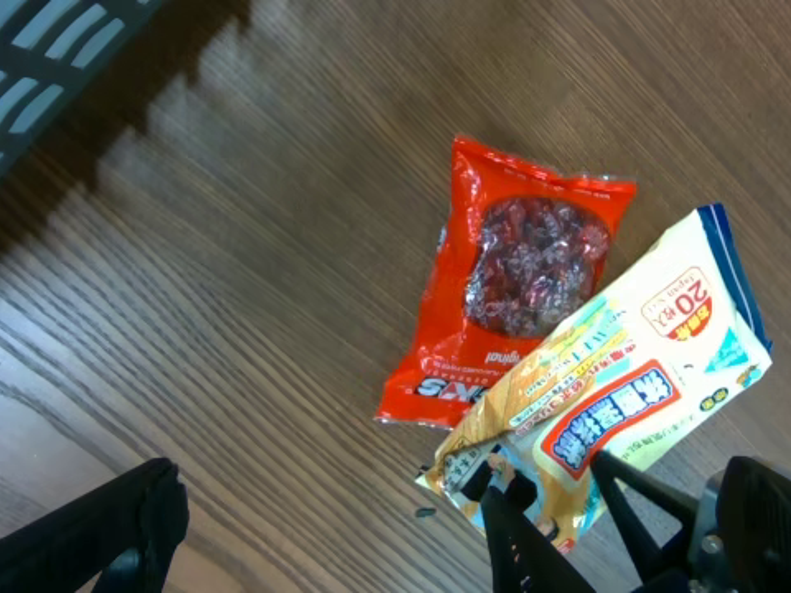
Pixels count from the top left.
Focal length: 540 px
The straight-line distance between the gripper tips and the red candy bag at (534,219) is 0.200 meters.
